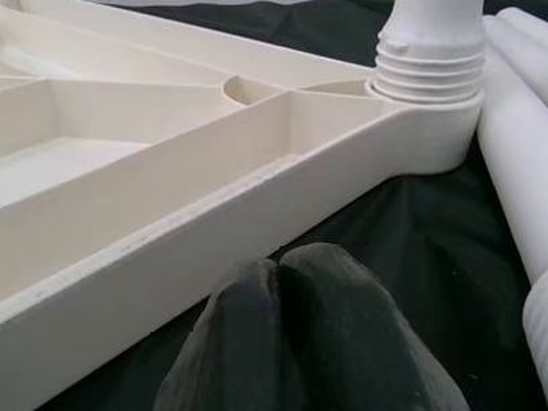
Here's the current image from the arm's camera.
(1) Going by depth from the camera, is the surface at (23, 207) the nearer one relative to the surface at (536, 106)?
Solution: yes
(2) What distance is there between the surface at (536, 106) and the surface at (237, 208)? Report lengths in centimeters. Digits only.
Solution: 12.3
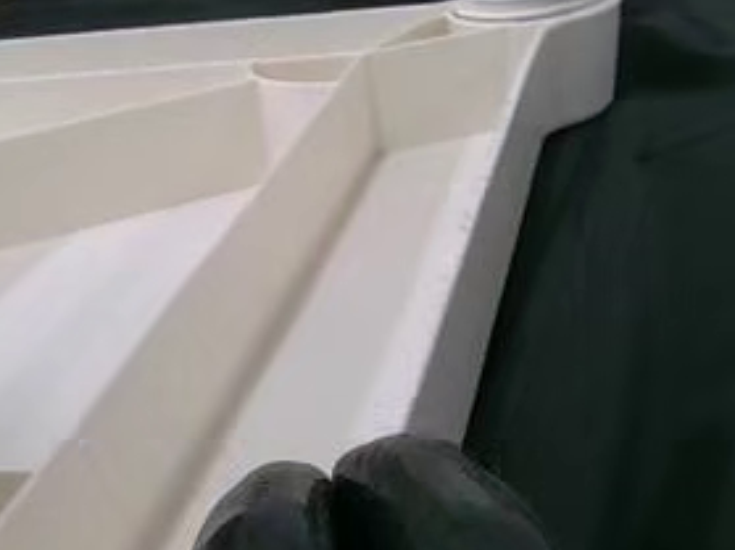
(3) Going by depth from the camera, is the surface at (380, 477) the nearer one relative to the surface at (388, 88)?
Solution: yes
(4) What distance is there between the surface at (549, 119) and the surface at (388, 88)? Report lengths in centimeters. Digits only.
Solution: 5.6
